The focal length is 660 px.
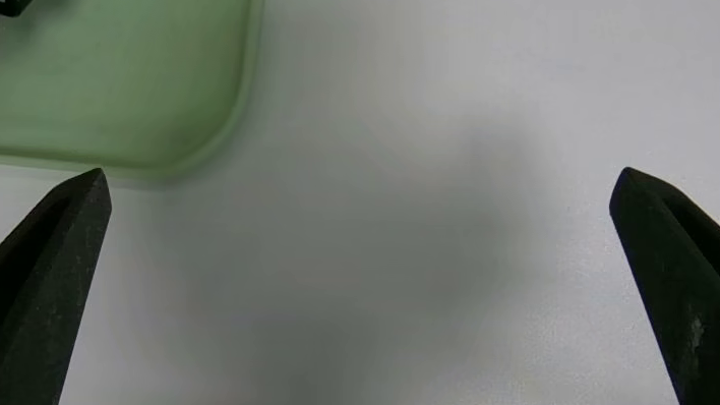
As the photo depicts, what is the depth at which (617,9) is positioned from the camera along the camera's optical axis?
0.703ft

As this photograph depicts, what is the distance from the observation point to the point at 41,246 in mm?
93

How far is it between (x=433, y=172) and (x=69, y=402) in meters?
0.15

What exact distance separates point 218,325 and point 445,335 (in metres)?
0.07

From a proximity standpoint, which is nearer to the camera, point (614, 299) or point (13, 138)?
point (614, 299)

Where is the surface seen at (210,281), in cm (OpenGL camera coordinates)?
(-5.1, -2.7, -21.8)

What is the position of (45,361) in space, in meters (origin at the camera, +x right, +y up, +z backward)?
(-0.043, -0.022, -0.086)

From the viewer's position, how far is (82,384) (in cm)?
21.9

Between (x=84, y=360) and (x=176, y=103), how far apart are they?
0.10 metres

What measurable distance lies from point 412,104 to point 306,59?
3.9 centimetres

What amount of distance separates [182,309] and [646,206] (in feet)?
0.51

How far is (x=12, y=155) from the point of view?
0.748 ft

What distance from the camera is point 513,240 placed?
0.21 meters

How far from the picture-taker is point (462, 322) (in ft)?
0.69

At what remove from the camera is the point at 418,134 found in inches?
8.51

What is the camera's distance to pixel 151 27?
227mm

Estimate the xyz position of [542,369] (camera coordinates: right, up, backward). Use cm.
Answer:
(5.5, -5.1, -20.5)

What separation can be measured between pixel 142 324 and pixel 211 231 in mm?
40

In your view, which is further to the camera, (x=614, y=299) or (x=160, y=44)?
(x=160, y=44)

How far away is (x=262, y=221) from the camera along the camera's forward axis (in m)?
0.22

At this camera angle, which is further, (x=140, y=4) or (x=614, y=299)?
(x=140, y=4)
